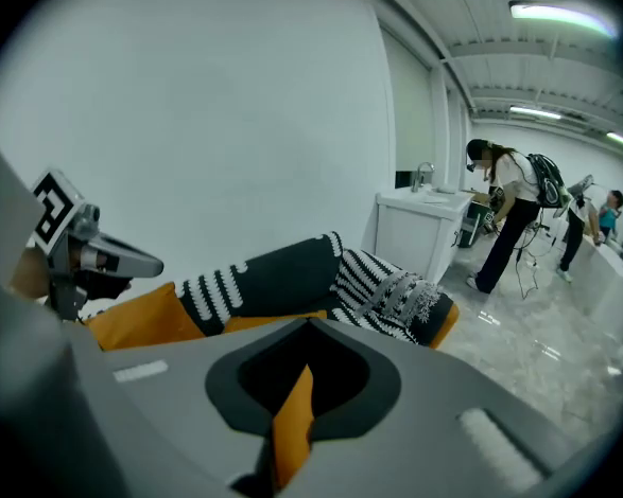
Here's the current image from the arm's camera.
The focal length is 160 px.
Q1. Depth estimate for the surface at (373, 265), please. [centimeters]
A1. About 72.3 centimeters from the camera.

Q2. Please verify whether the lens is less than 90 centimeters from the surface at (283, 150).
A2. Yes.

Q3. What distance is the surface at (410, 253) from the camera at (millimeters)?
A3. 963 millimeters, roughly.

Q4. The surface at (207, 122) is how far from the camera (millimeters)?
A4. It's roughly 409 millimeters from the lens.

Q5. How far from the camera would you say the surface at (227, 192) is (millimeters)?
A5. Around 541 millimeters.

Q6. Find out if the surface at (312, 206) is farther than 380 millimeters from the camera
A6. Yes.

